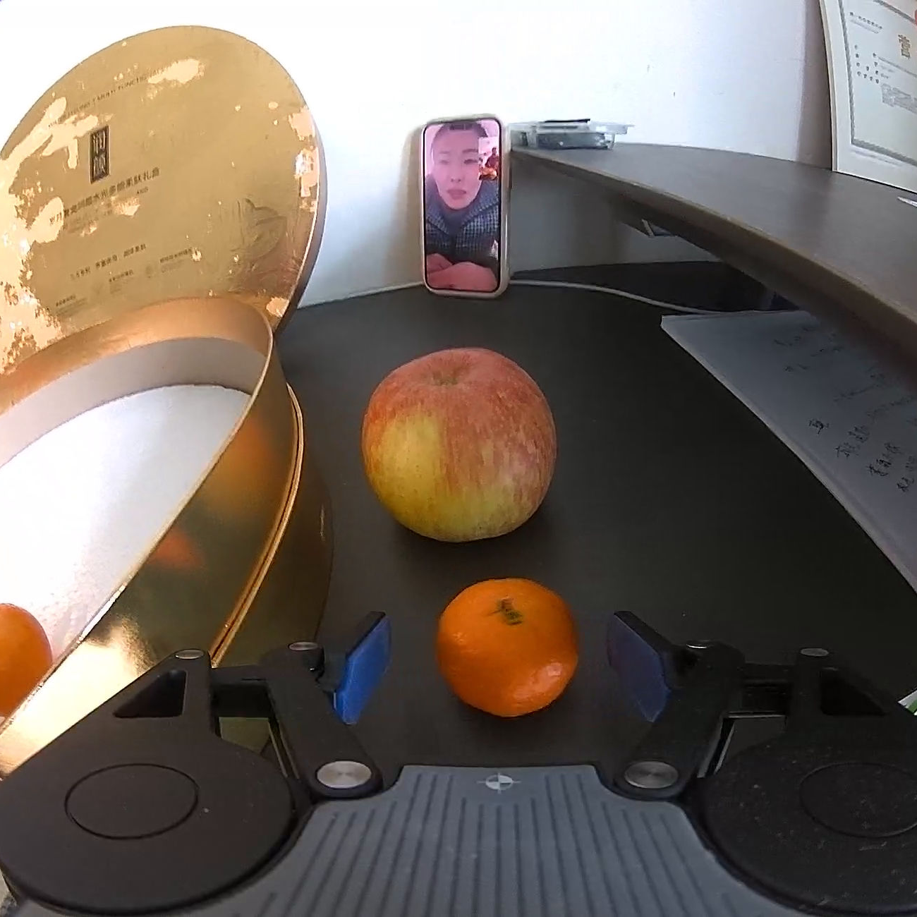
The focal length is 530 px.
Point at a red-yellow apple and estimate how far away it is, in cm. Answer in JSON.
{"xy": [457, 428], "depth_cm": 18.2}
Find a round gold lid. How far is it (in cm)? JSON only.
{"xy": [167, 170], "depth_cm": 27.1}
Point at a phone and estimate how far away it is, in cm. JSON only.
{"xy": [460, 151], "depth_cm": 36.3}
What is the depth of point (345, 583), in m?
0.202
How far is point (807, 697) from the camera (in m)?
0.068
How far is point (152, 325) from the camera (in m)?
0.288
